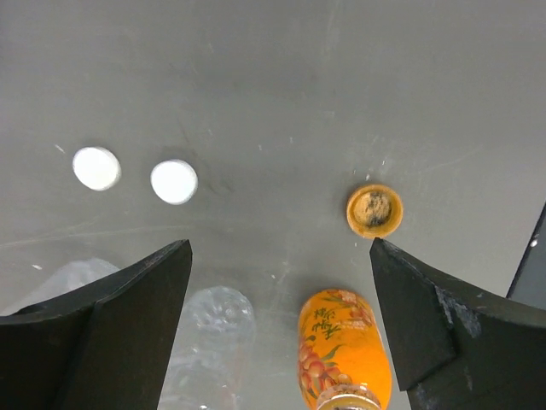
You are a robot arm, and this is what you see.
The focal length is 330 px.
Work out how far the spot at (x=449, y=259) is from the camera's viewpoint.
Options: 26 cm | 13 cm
26 cm
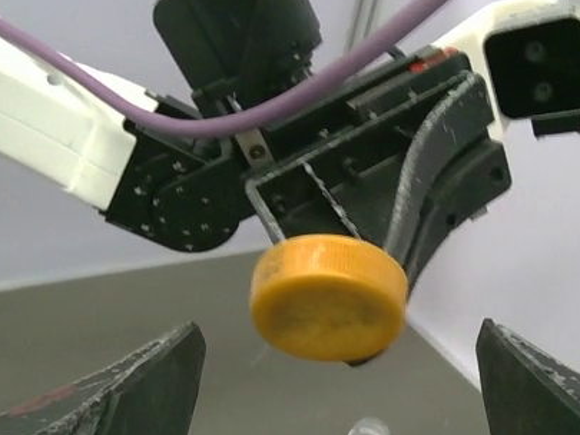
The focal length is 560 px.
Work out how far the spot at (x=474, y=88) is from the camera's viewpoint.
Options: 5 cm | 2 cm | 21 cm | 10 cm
21 cm
